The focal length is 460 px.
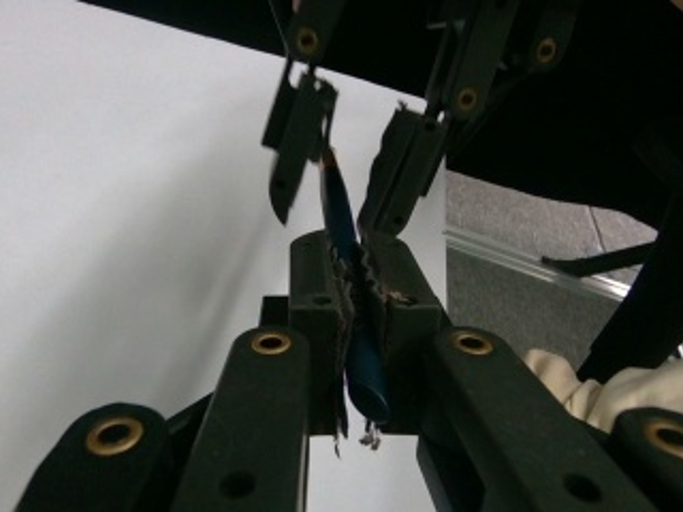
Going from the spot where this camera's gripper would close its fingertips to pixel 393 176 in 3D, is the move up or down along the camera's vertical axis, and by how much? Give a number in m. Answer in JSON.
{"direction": "up", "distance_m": 0.031}

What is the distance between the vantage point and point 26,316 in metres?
0.205

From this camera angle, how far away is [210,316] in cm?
23.4

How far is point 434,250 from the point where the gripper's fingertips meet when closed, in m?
0.211

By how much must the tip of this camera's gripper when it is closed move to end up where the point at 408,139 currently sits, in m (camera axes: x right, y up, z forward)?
(0.019, 0.041, 0.019)

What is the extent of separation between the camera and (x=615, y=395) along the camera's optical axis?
11.55 inches

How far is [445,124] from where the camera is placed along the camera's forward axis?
0.134m

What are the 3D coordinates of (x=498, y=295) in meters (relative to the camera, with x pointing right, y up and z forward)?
(0.413, -0.105, 1.272)

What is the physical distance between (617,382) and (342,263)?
0.280 metres

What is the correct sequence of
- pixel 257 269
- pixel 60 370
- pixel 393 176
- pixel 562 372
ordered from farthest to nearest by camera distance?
pixel 562 372
pixel 257 269
pixel 60 370
pixel 393 176

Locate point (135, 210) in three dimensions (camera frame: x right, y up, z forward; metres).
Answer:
(-0.126, 0.028, 0.272)

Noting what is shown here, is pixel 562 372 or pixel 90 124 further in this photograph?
pixel 562 372

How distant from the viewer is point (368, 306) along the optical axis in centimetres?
9.1

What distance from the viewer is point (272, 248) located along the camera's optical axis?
28.0 cm

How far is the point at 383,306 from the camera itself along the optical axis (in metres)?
0.081

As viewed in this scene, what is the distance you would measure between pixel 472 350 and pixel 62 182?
0.930ft

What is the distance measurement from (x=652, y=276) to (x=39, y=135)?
1.633 feet

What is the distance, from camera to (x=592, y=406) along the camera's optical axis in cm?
30.8

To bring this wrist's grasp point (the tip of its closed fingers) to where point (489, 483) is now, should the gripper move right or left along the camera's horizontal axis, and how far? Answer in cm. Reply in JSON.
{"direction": "right", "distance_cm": 1.8}

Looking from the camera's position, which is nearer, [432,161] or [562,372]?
[432,161]

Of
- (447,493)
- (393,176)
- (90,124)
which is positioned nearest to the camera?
(447,493)

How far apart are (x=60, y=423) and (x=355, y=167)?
26.2 centimetres

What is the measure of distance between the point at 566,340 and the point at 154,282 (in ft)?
3.923

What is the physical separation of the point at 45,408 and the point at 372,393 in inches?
6.63

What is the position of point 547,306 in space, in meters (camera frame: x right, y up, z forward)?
(0.545, -0.134, 1.285)

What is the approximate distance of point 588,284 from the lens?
4.515ft

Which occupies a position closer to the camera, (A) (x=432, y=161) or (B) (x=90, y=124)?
(A) (x=432, y=161)
